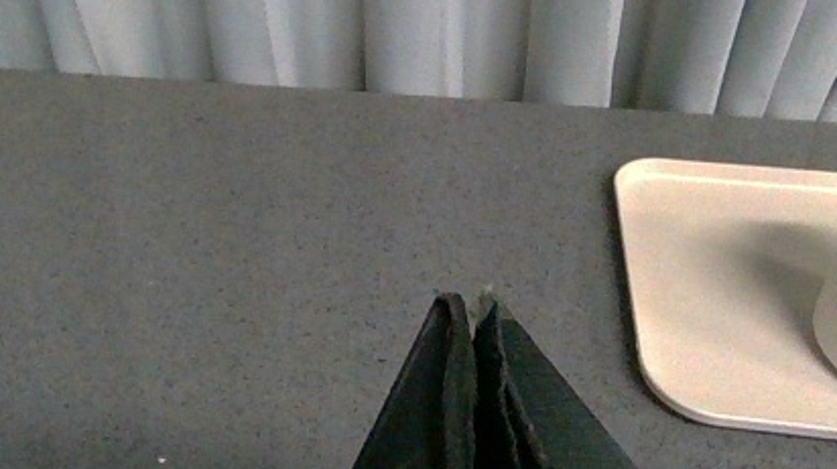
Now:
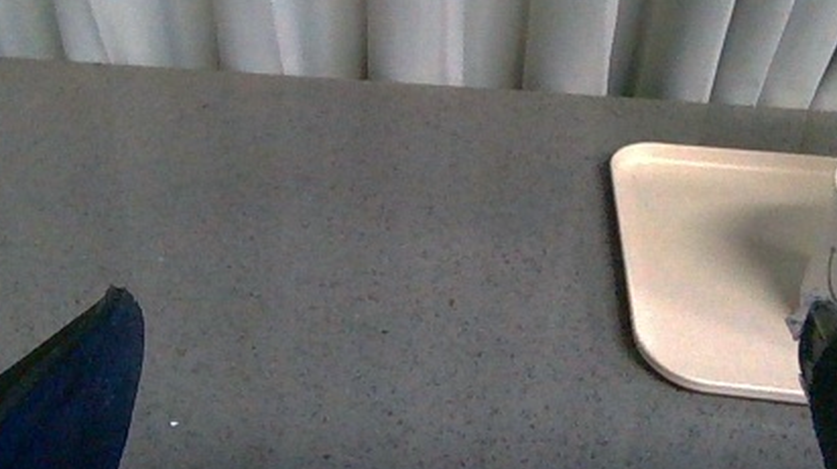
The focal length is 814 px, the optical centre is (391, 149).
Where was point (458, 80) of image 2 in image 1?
[457, 91]
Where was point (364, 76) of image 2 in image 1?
[361, 86]
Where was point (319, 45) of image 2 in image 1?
[315, 55]
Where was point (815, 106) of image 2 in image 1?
[823, 118]
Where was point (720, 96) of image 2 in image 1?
[726, 107]
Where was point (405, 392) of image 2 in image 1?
hidden
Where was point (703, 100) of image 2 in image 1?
[709, 112]
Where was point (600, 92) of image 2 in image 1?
[603, 103]
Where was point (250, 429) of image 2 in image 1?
[241, 466]
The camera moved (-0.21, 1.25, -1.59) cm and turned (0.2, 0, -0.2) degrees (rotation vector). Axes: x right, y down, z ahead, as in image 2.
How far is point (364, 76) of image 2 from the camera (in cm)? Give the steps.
Match in image 1: (361, 86)
Lens distortion: small
Corrected for the turn = (361, 86) rotated by (-0.2, 0, 0.2) degrees = (361, 89)
Shift in y = 89 - 76 = 13 px
Pixels from centre = 89 - 149 = -60 px
Depth = (focal length * move down - pixels from centre * move ahead) / shift = (814 * 1.25 - (-60) * (-1.59)) / 13 = (1017.5 - 95.4) / 13 = 922.1 / 13 = 70.9 cm
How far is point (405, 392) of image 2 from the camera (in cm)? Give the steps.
Match in image 1: hidden, so can't triangulate
Estimated depth: about 39.3 cm
